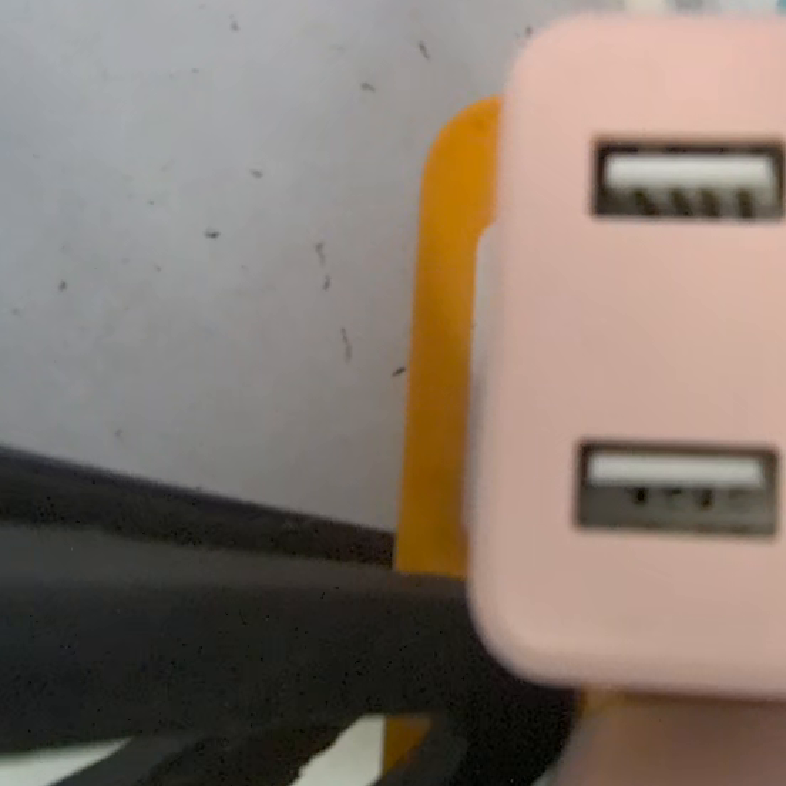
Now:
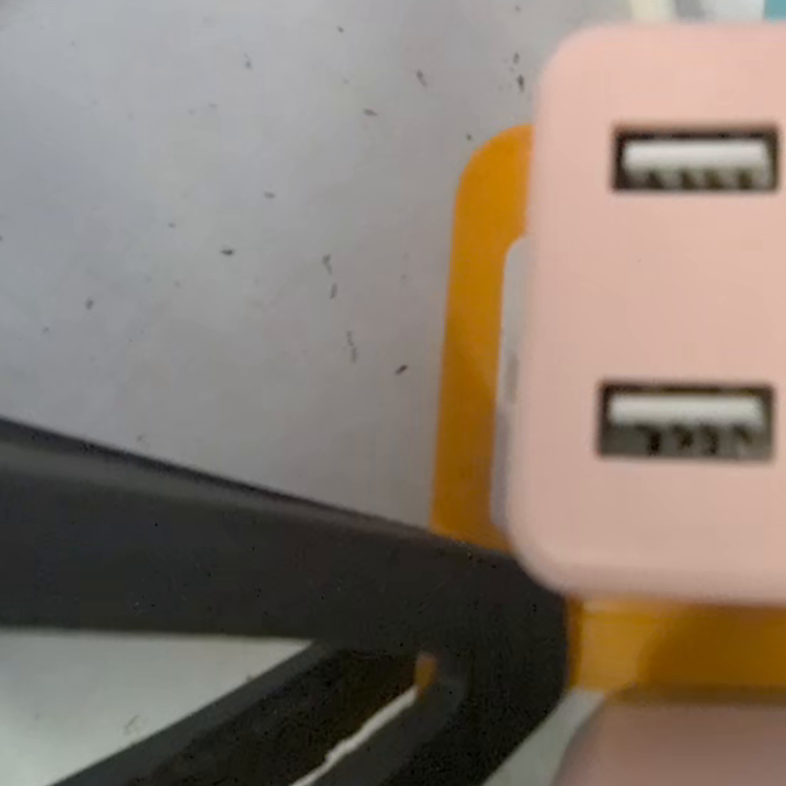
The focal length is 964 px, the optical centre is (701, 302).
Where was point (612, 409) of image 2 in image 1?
moved
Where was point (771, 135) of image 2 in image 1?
moved
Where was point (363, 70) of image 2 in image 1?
[358, 38]
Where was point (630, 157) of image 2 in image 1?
moved
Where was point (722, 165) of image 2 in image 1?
moved
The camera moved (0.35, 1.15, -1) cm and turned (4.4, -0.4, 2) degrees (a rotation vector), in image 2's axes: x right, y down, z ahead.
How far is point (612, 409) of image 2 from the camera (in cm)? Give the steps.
Match in image 1: it moved, so can't triangulate
Depth: about 6.7 cm
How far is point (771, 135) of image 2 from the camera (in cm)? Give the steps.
Match in image 1: it moved, so can't triangulate
Depth: about 7.1 cm
